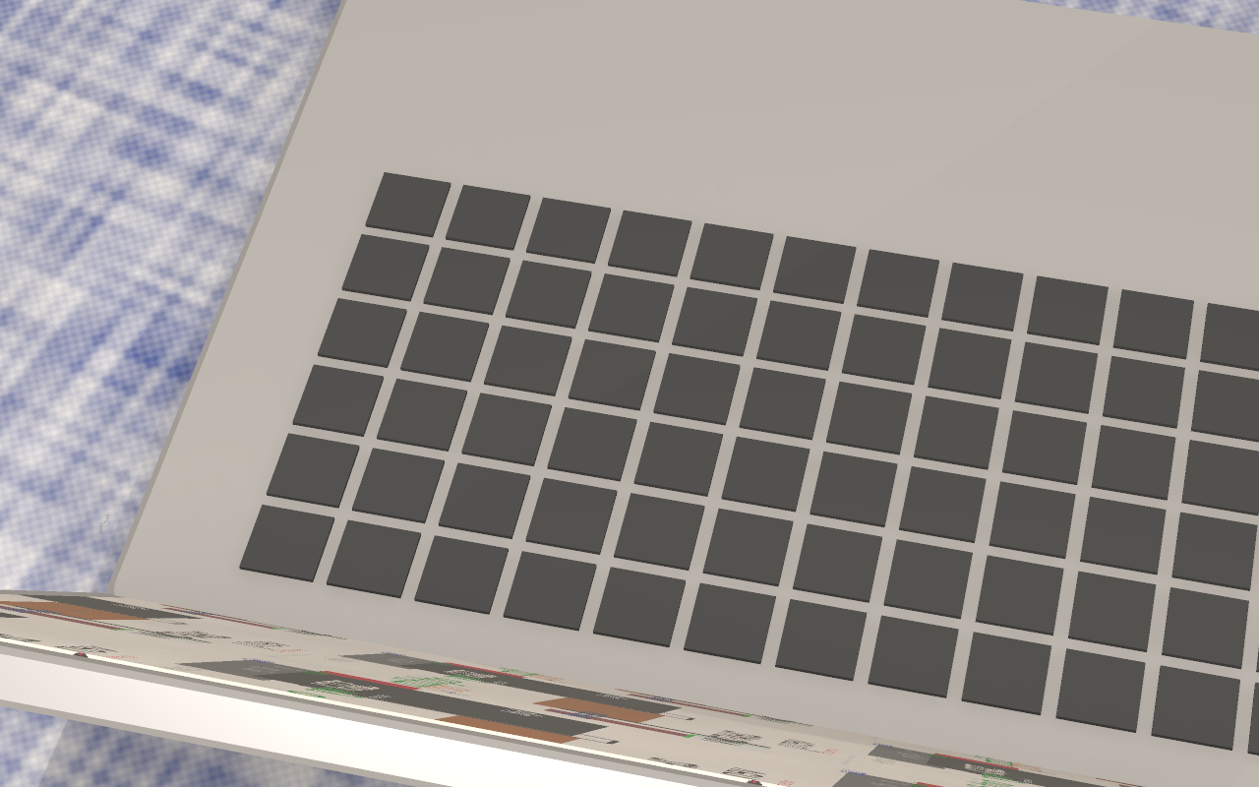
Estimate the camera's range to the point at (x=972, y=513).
~22.6 inches

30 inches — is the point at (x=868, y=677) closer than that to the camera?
yes

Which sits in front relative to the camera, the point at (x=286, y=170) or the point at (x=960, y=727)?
the point at (x=960, y=727)

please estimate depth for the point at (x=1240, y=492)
~22.7 inches

